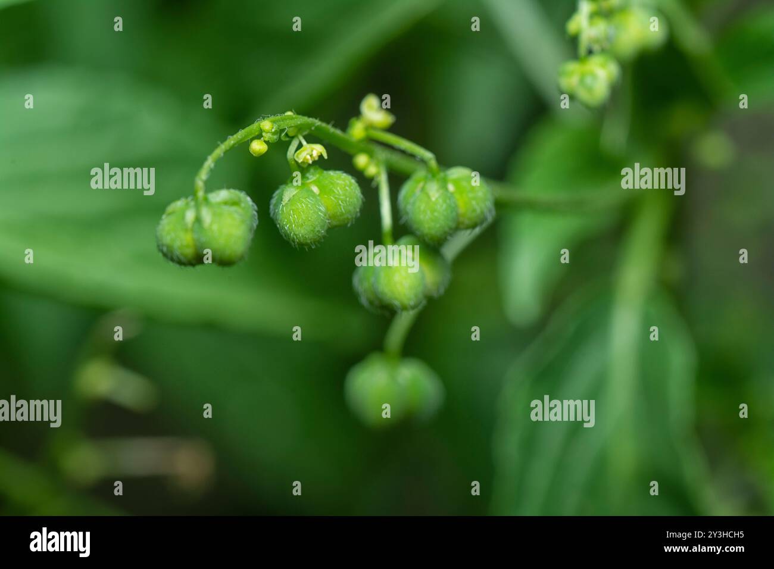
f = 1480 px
Q1. i wonder if the green leaf near <615, 429> is wider than 5 centimetres
A1. no

Q2. Between the green leaf near <615, 429> and the round green fruit near <428, 208>, which is at greater depth?
A2. The green leaf, by depth.

Q3. How far away does the green seed capsule near <225, 225> sit from the point where this was shot? No need to be exact.
A3. Around 9 centimetres.

Q4. Determine the distance from the green leaf near <615, 429> to the green seed capsule near <225, 225>. No need to be exact.
A4. Looks like 6 centimetres.

